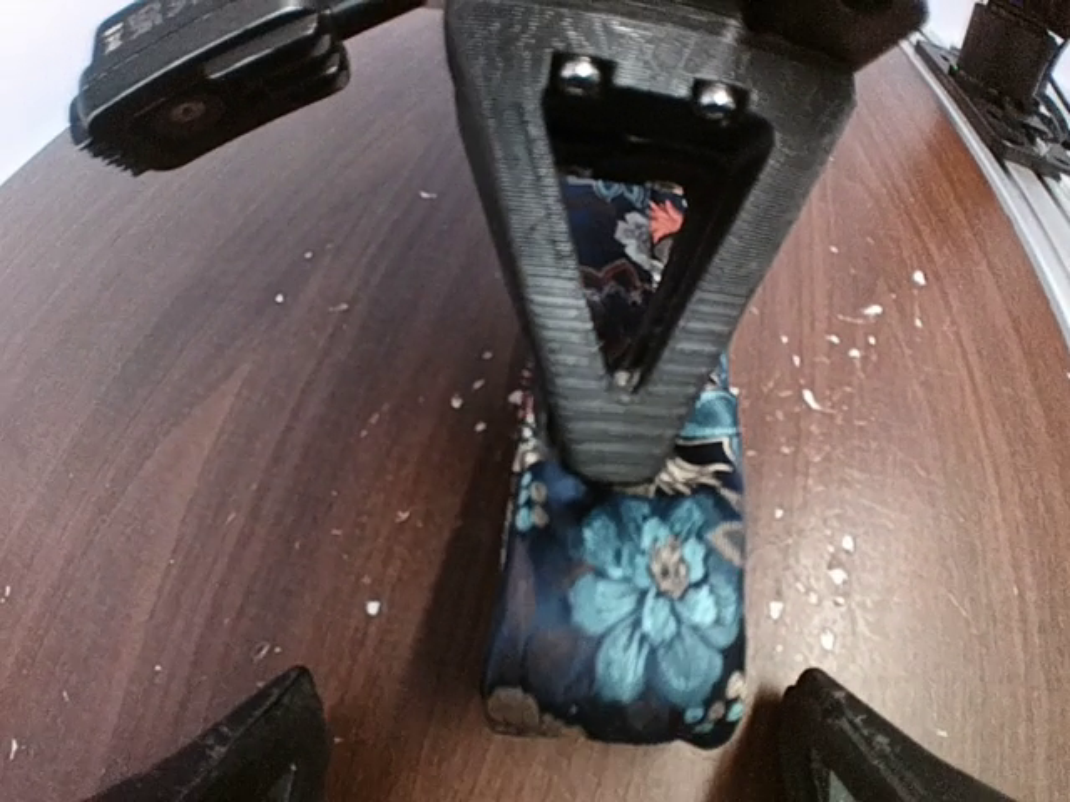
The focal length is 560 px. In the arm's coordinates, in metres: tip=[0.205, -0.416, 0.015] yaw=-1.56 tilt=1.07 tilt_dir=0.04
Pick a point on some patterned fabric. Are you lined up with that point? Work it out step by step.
Patterned fabric: at (619, 644)
Going straight down, the gripper lands at: (555, 709)
Gap right in the picture ~ 0.011 m
Gap up in the picture ~ 0.007 m
Picture right, in the arm's axes = (cos(yaw), sin(yaw)) = (cos(-1.56), sin(-1.56)) = (0.011, -1.000)
Picture up, in the arm's axes = (-sin(yaw), cos(yaw)) = (1.000, 0.011)
Move = gap right * picture right + gap up * picture up = 0.011 * (0.011, -1.000) + 0.007 * (1.000, 0.011) = (0.007, -0.011) m
Goal = tip + move = (0.205, -0.416) + (0.007, -0.011) = (0.212, -0.427) m
Distance to move = sqrt(0.007**2 + (-0.011)**2) = 0.013 m
Lined up (within 0.02 m)? 0.013 < 0.02, so yes
